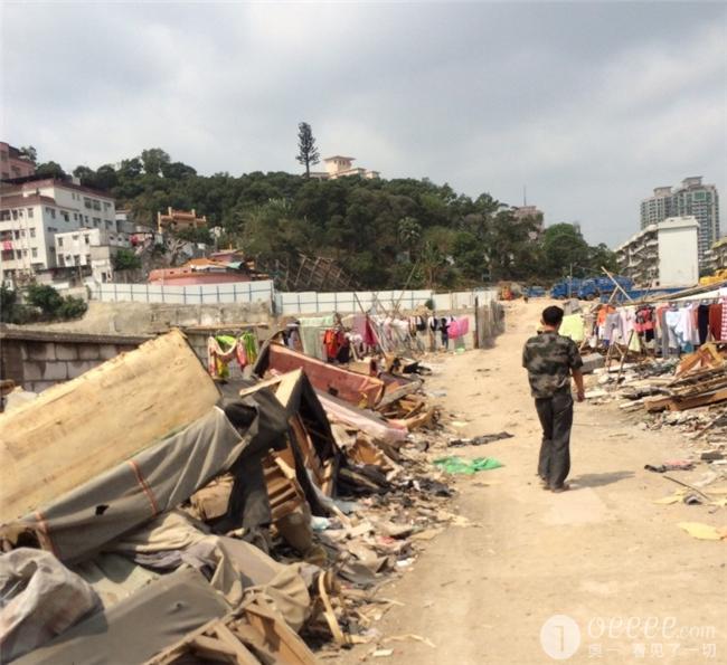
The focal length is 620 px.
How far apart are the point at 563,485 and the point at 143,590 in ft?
14.8

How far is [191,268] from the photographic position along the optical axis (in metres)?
48.0

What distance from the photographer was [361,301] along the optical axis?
114 ft

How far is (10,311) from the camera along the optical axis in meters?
42.2

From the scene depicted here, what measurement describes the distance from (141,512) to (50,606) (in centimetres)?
90

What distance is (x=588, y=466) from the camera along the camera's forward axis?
7.44 m

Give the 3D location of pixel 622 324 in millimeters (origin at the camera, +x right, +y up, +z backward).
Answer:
(7090, 214, -17000)

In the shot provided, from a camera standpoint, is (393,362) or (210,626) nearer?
(210,626)

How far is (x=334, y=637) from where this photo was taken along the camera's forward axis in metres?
3.66

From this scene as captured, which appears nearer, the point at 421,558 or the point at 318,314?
the point at 421,558

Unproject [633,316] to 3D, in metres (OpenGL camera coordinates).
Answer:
(7.21, 0.42, -16.58)

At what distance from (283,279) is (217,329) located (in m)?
41.3

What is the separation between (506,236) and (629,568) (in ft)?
225

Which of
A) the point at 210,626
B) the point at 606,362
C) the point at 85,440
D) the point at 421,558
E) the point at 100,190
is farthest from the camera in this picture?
the point at 100,190

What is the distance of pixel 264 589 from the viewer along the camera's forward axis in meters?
3.51

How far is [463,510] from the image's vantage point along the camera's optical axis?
639 centimetres

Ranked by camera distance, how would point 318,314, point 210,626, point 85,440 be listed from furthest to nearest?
point 318,314
point 85,440
point 210,626

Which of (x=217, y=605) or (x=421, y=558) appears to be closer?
(x=217, y=605)

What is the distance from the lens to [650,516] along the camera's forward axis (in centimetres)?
532

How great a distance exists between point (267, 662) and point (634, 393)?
420 inches

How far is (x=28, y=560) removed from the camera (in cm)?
288

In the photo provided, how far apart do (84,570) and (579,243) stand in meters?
76.8

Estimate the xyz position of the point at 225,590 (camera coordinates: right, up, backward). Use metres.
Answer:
(-0.76, -1.42, -3.41)
